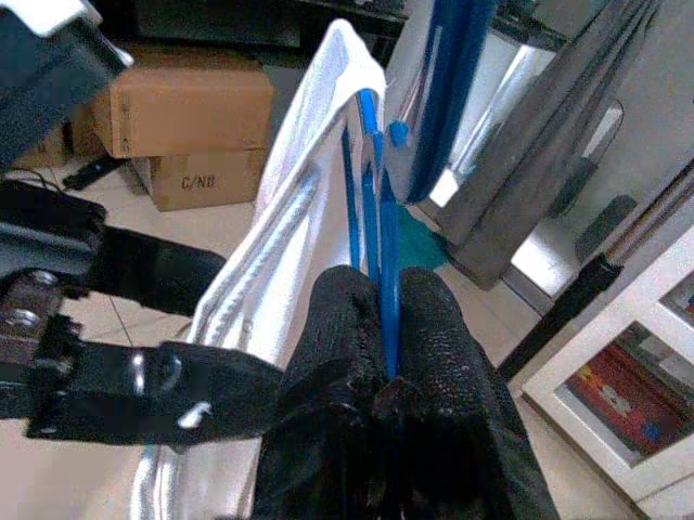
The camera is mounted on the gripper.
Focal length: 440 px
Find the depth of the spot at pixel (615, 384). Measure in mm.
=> It's roughly 1174 millimetres from the lens.
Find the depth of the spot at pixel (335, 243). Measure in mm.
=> It's roughly 144 millimetres from the lens.
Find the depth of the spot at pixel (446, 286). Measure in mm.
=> It's roughly 86 millimetres from the lens.
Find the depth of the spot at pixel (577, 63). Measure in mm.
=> It's roughly 1193 millimetres from the lens.
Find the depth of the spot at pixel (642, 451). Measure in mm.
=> It's roughly 1114 millimetres from the lens.
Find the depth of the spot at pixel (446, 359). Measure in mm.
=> It's roughly 65 millimetres from the lens.
